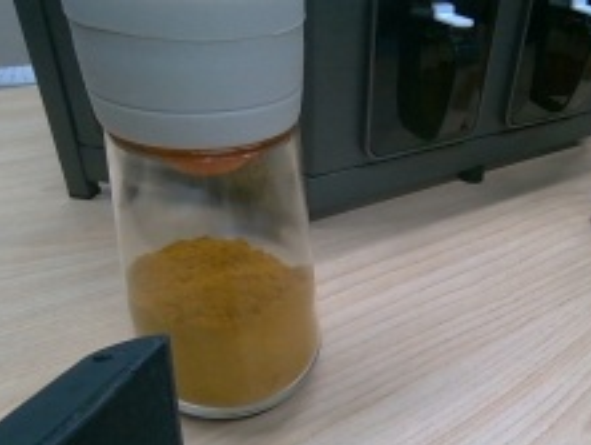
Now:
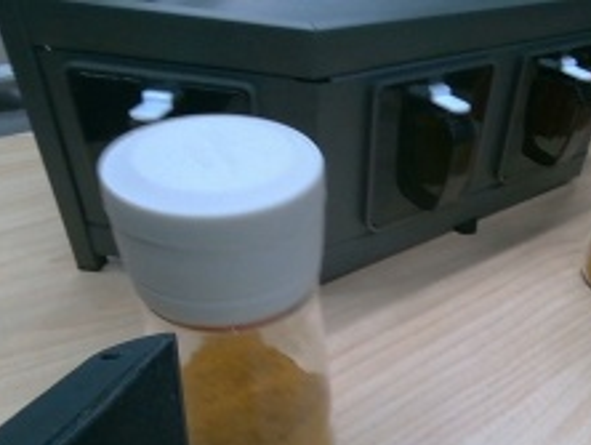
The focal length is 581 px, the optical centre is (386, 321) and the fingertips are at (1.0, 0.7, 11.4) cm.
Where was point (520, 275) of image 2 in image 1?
[527, 219]
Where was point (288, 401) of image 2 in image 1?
[267, 283]
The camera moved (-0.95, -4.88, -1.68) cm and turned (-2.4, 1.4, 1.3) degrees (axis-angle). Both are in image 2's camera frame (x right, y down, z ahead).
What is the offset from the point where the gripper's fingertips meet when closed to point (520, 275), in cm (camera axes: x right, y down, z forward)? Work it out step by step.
Match in image 1: (527, 219)
Lens distortion: small
Corrected for the turn = (527, 219) rotated by (2.4, -1.4, -1.3) degrees = (511, 191)
Parallax in y = 191 - 275 = -84 px
Pixels from centre = 191 - 321 = -130 px
Depth = (focal length * move down - pixels from centre * move ahead) / parallax = (581 * (-4.88) - (-130) * (-1.68)) / (-84) = (-2835.28 - 218.4) / (-84) = -3053.68 / (-84) = 36.4 cm
Right of the camera = (x - centre x) * depth / focal length = (520 - 386) * 36.4 / 581 = 8.4 cm
Down from the camera = (y - centre y) * depth / focal length = (275 - 321) * 36.4 / 581 = -2.9 cm
Offset = (right, down, depth) - fingertips = (8.4, -2.9, 36.4) - (1.0, 0.7, 11.4) = (7.4, -3.6, 25.0) cm
If I closed now, would that point be between the fingertips? no
